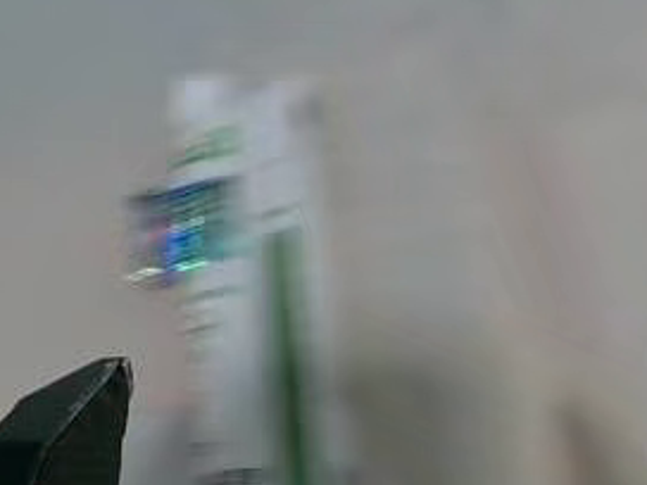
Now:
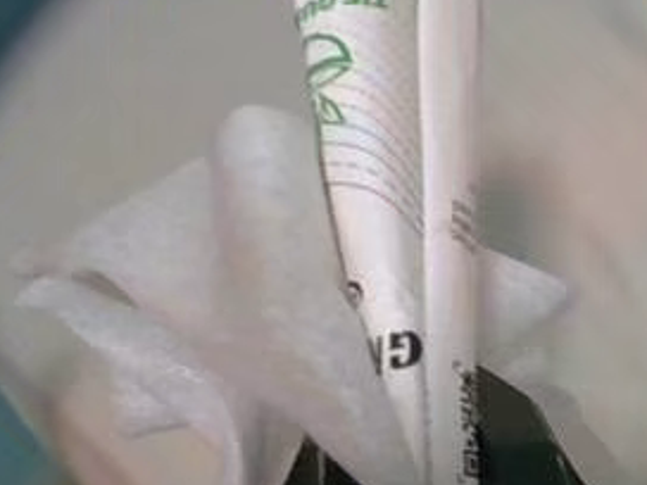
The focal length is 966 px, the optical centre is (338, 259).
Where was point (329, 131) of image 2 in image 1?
moved
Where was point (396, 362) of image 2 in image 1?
moved
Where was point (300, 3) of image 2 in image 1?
moved
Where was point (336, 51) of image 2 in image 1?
moved
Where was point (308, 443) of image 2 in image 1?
on the gripper
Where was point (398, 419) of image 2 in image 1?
moved
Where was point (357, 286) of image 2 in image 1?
moved
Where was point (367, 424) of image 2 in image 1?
moved
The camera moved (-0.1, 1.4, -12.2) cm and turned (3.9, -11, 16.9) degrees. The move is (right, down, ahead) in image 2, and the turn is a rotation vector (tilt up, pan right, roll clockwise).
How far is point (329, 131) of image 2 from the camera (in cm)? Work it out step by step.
In image 1: it moved, so can't triangulate
Depth ~ 10.5 cm
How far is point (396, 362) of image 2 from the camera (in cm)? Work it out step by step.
In image 1: it moved, so can't triangulate
Depth ~ 8.6 cm
